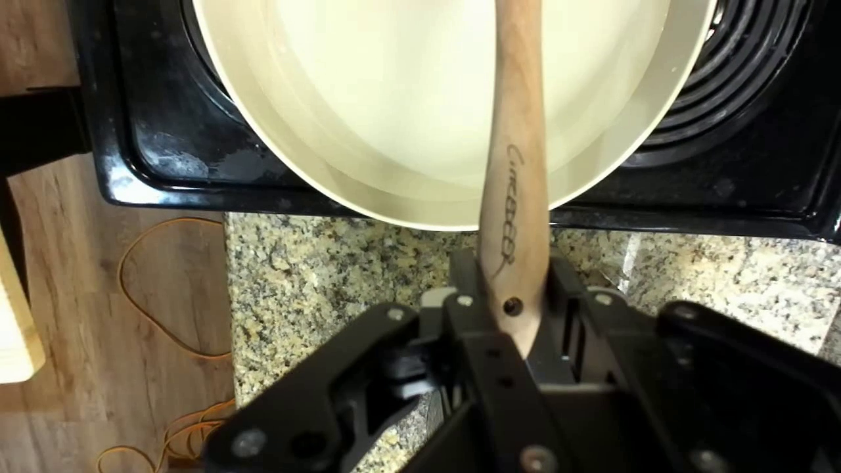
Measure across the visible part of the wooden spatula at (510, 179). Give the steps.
Physical span ≈ 2.0 cm
Opposite edges: (485, 179), (546, 179)
Span in the image = 546 - 485 = 61 px
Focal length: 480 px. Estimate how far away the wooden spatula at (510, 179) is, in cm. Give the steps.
Distance from the camera = focal length * physical span / span in the image = 480 * 2.0 / 61 = 15.7 cm
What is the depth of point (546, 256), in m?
0.163
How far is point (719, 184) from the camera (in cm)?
37.8
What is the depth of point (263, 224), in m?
0.430
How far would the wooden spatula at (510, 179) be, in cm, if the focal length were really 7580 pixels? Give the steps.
Distance from the camera = focal length * physical span / span in the image = 7580 * 2.0 / 61 = 248.5 cm
